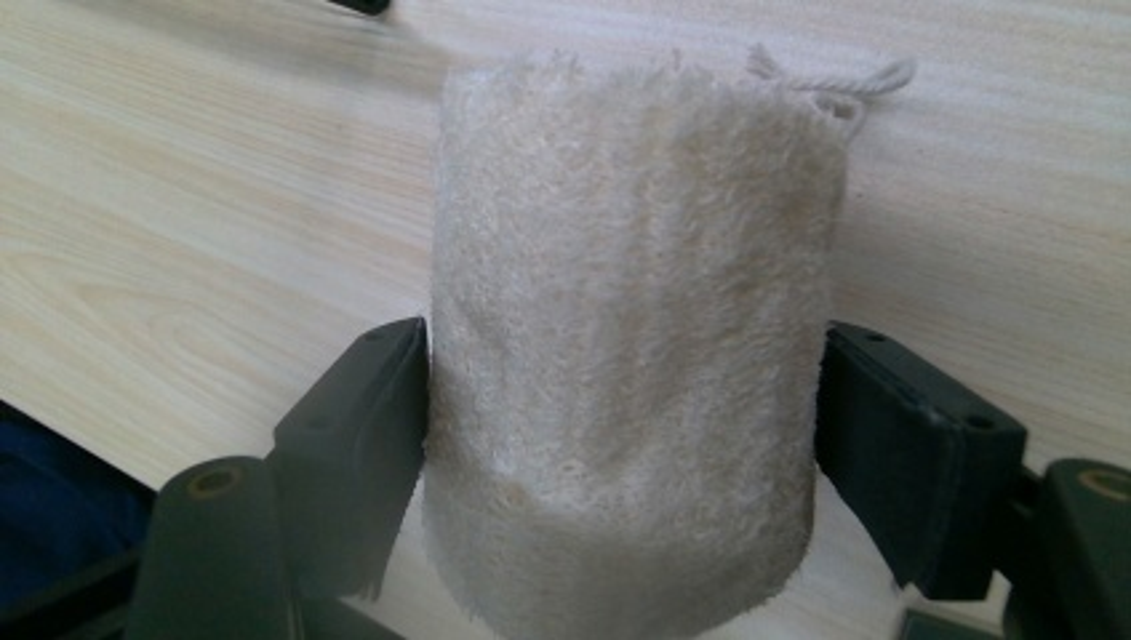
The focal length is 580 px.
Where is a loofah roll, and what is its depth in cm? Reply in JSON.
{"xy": [641, 182], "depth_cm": 6.4}
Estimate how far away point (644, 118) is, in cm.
6.3
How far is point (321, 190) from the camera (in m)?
0.175
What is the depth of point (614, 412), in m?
0.071
